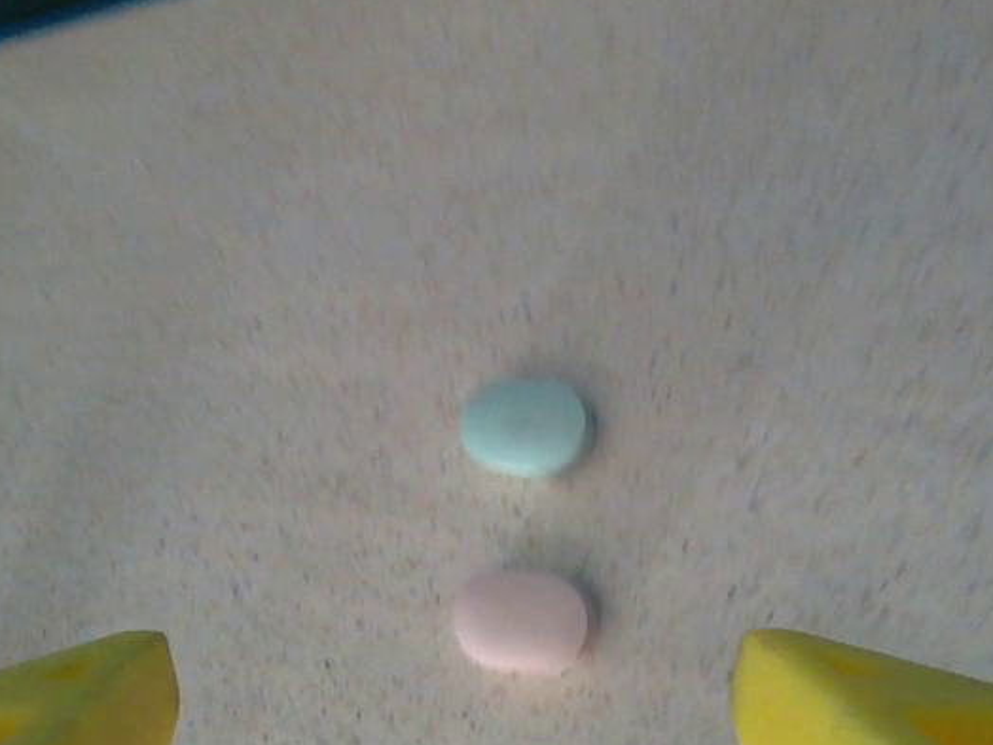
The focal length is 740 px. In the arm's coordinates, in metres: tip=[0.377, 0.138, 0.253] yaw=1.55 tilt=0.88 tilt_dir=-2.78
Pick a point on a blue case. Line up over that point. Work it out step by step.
Blue case: at (525, 427)
Where the gripper would land: (698, 655)
Offset right in the picture ≈ -0.058 m
Offset up in the picture ≈ 0.095 m
Picture right, in the arm's axes = (cos(yaw), sin(yaw)) = (cos(1.55), sin(1.55)) = (0.021, 1.000)
Picture up, in the arm's axes = (-sin(yaw), cos(yaw)) = (-1.000, 0.021)
Move = offset right × picture right + offset up × picture up = -0.058 × (0.021, 1.000) + 0.095 × (-1.000, 0.021) = (-0.096, -0.056) m
Target = tip + move = (0.377, 0.138) + (-0.096, -0.056) = (0.281, 0.082) m
Length of the move = √((-0.096)² + (-0.056)²) = 0.111 m
Already lined up (within 0.02 m)? 0.111 ≥ 0.02, so no
